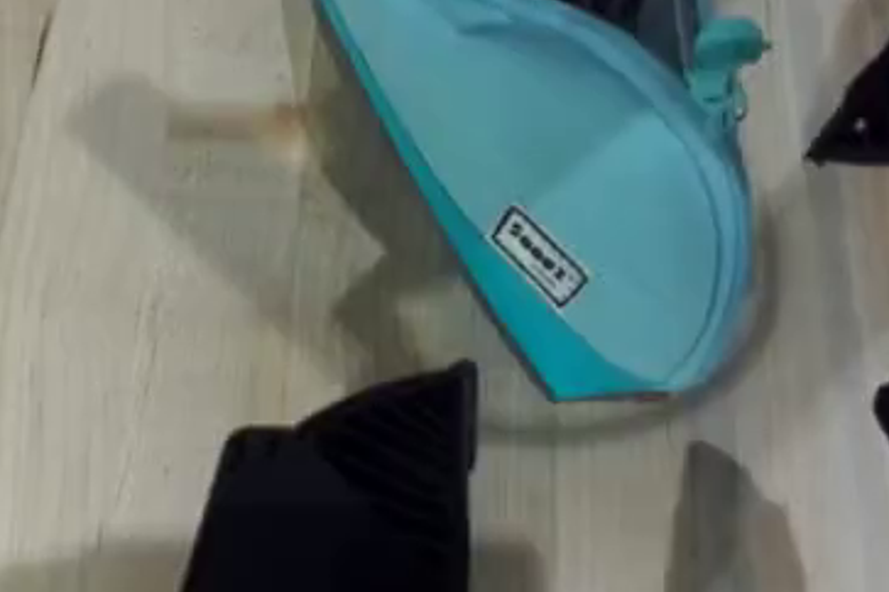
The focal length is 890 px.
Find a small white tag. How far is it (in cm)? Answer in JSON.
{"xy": [527, 245], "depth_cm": 27.1}
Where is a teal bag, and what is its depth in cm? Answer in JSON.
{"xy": [566, 140], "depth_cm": 25.1}
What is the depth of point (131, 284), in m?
0.287
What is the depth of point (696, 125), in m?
0.234
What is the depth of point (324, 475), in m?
0.157
